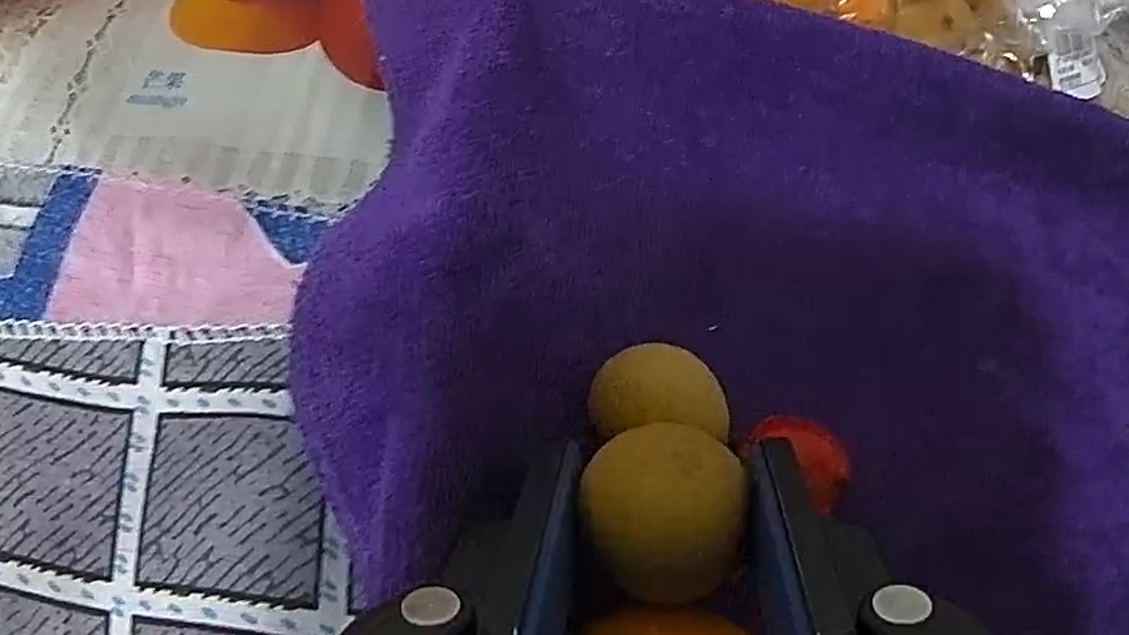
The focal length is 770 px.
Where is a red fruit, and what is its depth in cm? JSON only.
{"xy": [831, 466], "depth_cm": 13.4}
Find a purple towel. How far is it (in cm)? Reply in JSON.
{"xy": [921, 251], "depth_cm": 19.3}
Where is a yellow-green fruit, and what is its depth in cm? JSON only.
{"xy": [663, 489], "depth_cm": 10.4}
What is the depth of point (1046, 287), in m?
0.203
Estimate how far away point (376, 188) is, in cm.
13.2
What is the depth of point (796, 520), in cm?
9.3
